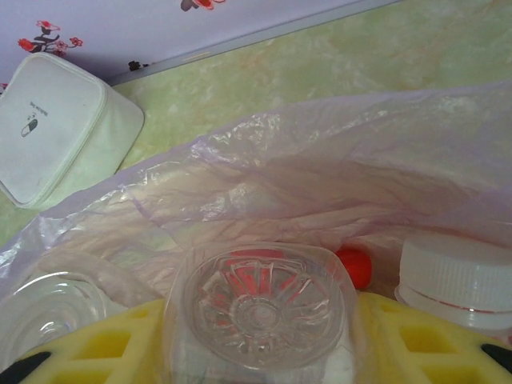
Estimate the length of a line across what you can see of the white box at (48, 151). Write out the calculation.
Actual size ≈ 22.7 cm
Opposite edges: (18, 206), (92, 75)
Size in pixels = √((92 - 18)² + (206 - 75)²) = 150 px
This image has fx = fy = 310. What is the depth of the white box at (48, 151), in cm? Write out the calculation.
Depth = focal length · actual size / size in pixels = 310 · 22.7 / 150 = 46.9 cm
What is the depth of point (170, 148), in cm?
50.2
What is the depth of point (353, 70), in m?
0.421
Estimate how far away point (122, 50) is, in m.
0.561
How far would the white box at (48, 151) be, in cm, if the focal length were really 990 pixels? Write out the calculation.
Depth = focal length · actual size / size in pixels = 990 · 22.7 / 150 = 149.8 cm
